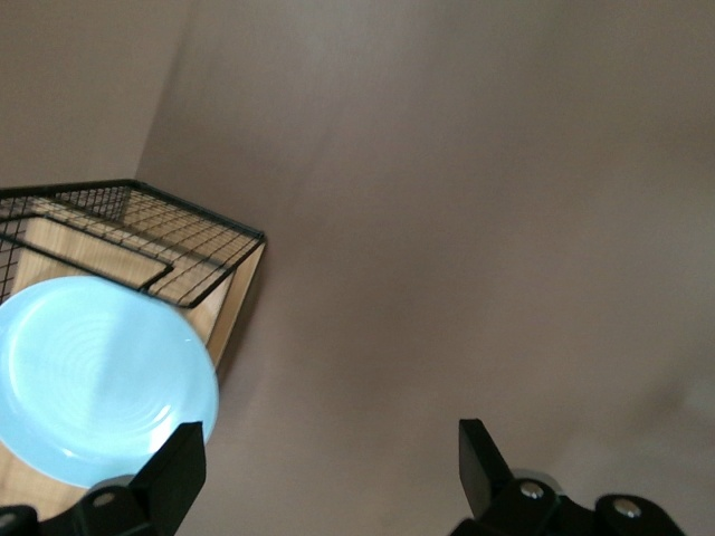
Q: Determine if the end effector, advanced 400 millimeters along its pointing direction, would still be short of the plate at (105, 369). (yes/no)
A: No.
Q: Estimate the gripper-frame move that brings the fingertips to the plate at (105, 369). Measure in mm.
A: Shift 191 millimeters to the left, 40 millimeters down and 177 millimeters forward.
